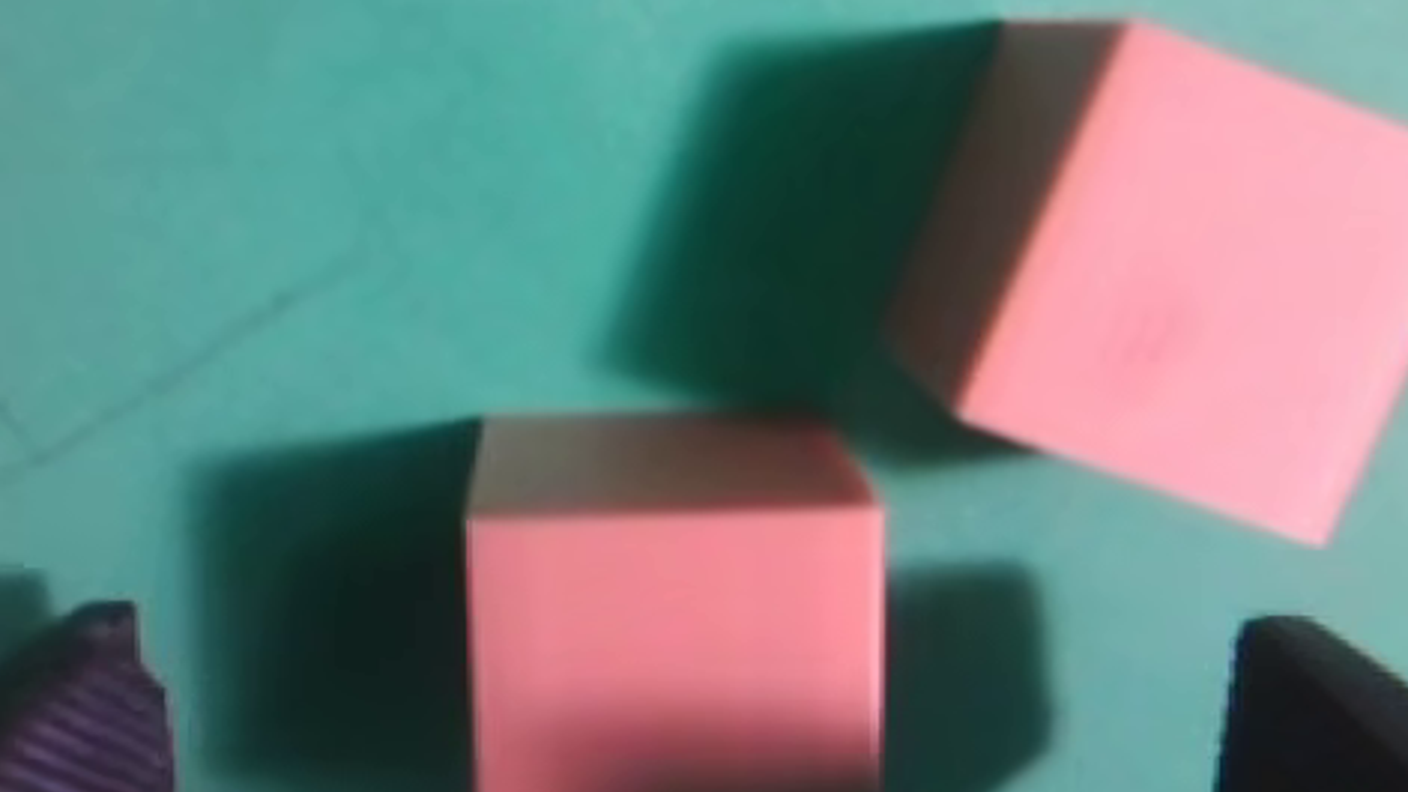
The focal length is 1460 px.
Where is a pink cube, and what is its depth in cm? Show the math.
Position in the image: (1182, 270)
Edge pixels: (1106, 468), (1266, 71)
Apparent span = √((1266 - 1106)² + (468 - 71)²) = 428 px
True span ≈ 3.0 cm
Distance from the camera = focal length × true span / apparent span = 1460 × 3.0 / 428 = 10.2 cm
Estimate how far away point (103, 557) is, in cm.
13.3
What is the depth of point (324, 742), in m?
0.138
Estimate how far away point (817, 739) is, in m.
0.107
